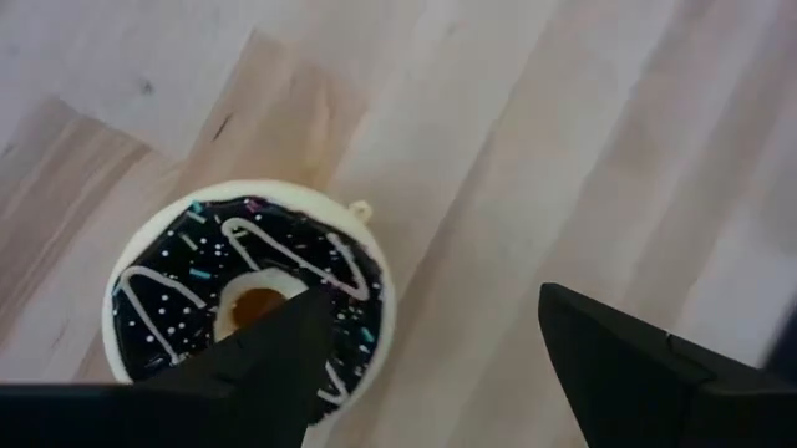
**The gripper should point straight at the chocolate donut. How far must it move in each in-plane direction? [mm] No need to be exact.**
left 55 mm; up 16 mm

